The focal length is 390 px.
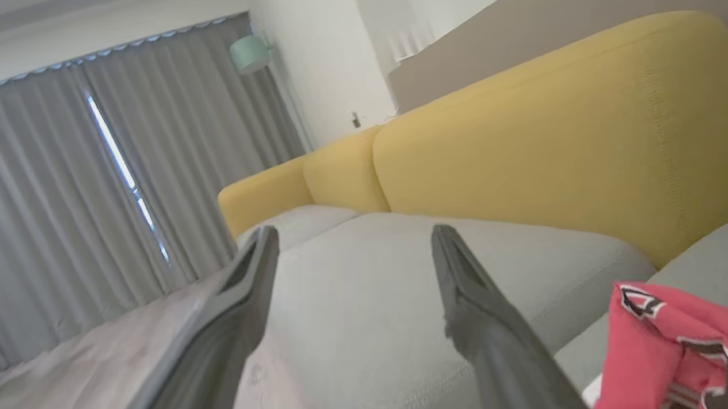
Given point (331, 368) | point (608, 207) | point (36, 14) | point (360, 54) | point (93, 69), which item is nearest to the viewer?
point (331, 368)

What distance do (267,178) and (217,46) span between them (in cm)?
152.3

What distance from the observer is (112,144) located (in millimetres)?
3047

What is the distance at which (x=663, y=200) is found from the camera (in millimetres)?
662

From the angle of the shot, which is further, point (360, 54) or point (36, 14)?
point (36, 14)

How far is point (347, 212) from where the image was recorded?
1.814 m

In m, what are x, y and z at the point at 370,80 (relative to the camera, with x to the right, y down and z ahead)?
(0.035, -0.637, 1.999)

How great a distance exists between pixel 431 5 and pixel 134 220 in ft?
9.057

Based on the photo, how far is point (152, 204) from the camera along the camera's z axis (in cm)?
315.3

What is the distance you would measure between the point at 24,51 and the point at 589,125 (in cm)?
372.4

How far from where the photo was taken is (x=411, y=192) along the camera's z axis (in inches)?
56.64

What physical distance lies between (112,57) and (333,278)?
3.186m

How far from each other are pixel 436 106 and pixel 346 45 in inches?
42.19

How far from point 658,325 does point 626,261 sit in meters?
0.444

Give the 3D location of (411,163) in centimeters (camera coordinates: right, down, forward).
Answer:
(16.6, -14.1, 135.0)

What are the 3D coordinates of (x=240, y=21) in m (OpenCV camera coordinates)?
(-1.104, -1.648, 3.440)

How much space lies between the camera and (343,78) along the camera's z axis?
2.256 meters

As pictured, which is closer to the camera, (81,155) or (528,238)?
(528,238)

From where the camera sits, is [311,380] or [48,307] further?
[48,307]

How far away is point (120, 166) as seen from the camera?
3.065 m

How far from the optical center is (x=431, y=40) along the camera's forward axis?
1856mm

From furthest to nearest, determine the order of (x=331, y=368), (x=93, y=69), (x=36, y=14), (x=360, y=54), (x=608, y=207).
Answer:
1. (x=93, y=69)
2. (x=36, y=14)
3. (x=360, y=54)
4. (x=608, y=207)
5. (x=331, y=368)

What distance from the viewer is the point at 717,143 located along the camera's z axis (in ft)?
2.095
